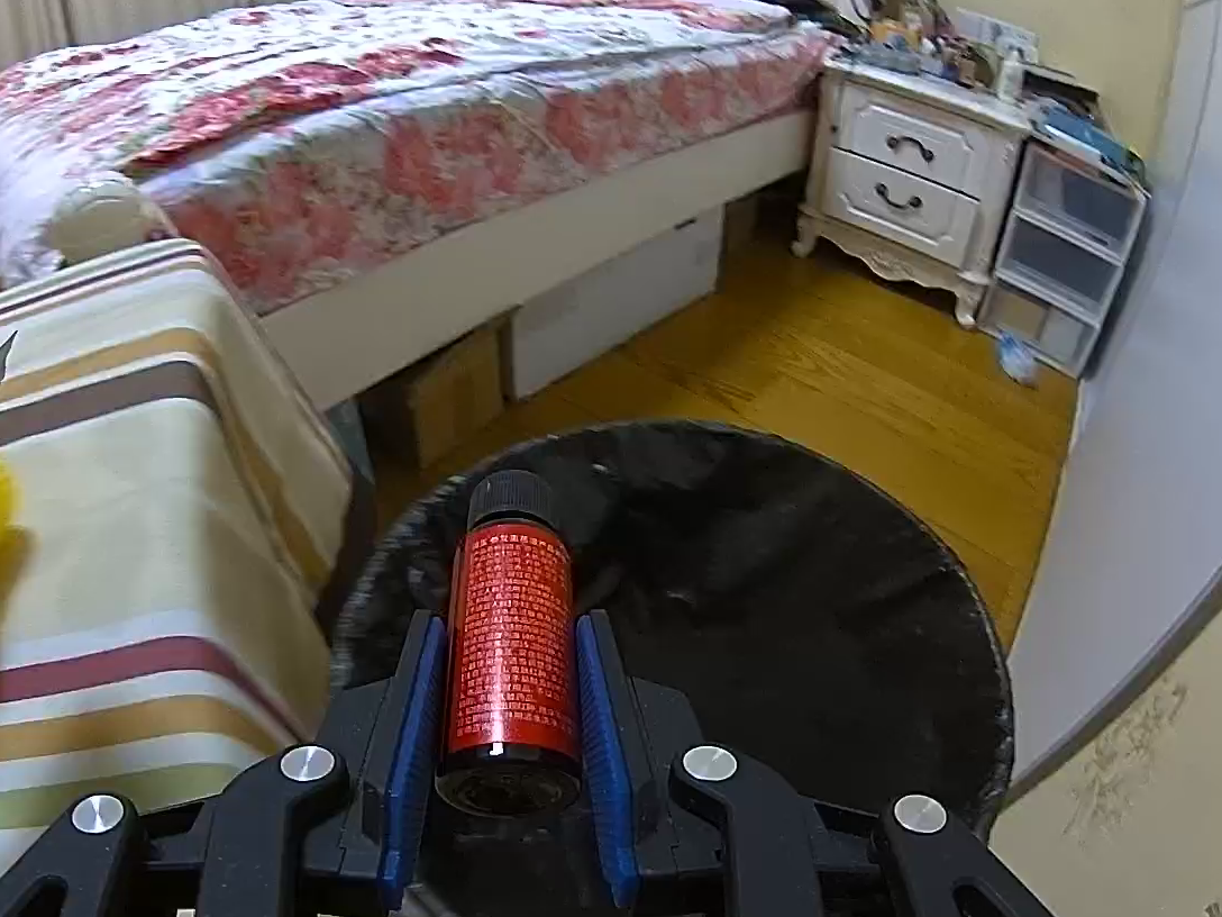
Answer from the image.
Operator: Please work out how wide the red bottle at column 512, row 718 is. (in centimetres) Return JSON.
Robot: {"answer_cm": 2}
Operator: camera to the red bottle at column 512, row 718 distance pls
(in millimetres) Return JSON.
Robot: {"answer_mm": 99}
